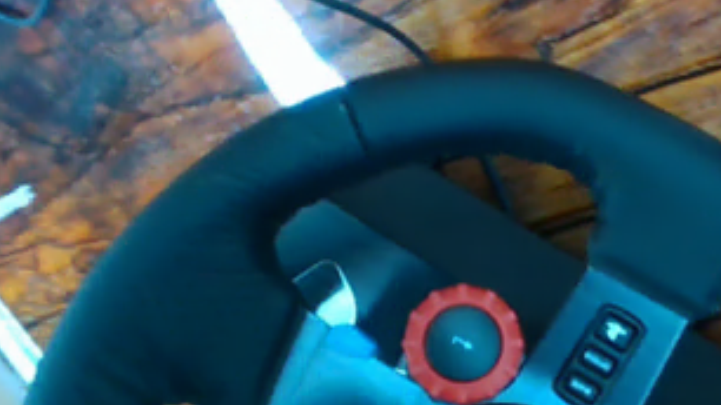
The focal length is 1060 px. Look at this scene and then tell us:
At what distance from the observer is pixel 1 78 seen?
564 millimetres

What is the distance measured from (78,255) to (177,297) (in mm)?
307

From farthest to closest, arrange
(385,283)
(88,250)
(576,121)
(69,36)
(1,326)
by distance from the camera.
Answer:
(1,326)
(88,250)
(69,36)
(385,283)
(576,121)

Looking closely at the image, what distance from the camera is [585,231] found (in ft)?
1.44

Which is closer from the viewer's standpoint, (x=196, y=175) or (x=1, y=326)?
(x=196, y=175)

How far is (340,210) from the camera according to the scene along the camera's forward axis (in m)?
0.40

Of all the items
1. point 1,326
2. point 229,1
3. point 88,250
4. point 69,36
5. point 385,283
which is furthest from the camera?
point 1,326

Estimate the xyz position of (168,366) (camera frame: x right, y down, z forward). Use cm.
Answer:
(-5.4, 4.7, 31.1)

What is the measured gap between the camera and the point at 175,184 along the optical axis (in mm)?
318

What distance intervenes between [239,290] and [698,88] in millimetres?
187

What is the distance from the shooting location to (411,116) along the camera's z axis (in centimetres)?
31.0

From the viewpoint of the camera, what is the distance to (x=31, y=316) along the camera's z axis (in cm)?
65.1

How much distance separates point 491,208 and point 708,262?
0.12 metres

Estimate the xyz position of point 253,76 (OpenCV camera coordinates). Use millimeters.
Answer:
(-46, -55, 485)

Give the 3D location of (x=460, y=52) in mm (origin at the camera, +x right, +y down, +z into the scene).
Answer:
(40, -60, 428)

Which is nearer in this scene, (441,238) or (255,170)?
(255,170)

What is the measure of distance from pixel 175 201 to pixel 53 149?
0.28 metres

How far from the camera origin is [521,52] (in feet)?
1.36

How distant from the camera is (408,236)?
0.39 meters

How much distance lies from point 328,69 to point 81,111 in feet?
0.48

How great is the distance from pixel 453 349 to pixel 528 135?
2.63 inches

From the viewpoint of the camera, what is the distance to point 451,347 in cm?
30.7

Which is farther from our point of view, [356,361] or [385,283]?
[385,283]
